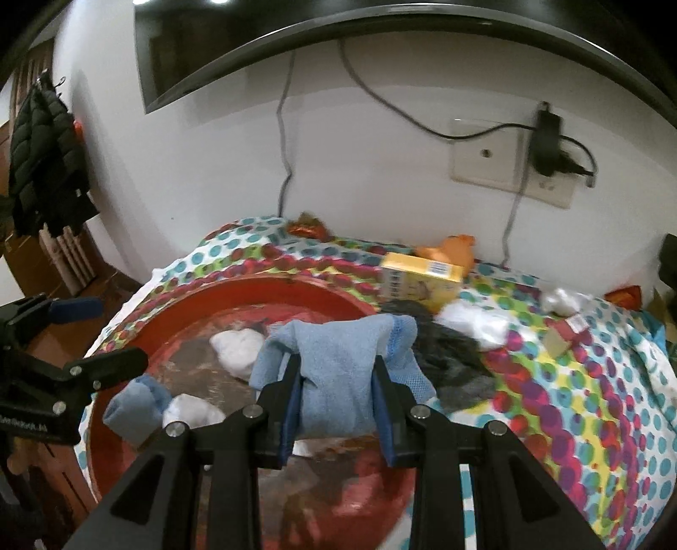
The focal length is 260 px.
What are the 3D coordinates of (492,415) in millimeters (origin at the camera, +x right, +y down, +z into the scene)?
(138, 107, 177)

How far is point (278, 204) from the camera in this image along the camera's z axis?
45.3 centimetres

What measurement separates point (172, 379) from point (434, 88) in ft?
1.484

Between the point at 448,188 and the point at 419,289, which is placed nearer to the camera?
the point at 419,289

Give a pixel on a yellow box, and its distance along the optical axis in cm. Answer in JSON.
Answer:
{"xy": [418, 281], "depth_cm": 26.0}

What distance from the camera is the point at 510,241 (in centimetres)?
29.7

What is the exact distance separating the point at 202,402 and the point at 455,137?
1.247 ft

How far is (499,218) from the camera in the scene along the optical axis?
28.6 centimetres

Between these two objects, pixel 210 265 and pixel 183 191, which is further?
pixel 183 191

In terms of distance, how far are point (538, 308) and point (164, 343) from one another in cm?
47.9

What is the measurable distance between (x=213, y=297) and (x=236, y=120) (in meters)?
0.320

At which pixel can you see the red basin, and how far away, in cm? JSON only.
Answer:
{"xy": [194, 308], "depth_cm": 29.5}

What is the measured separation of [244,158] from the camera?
415 millimetres

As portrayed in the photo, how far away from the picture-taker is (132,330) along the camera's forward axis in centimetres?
30.1

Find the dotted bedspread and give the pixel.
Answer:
(571, 380)

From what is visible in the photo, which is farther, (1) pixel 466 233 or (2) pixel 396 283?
(1) pixel 466 233

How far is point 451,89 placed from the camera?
0.699 ft

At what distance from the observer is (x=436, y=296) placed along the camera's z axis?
0.259 m

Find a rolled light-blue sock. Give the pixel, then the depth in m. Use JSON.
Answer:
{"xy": [338, 360], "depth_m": 0.109}

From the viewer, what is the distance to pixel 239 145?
1.317ft

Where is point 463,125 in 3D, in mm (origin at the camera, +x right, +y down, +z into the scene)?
(154, -198, 235)
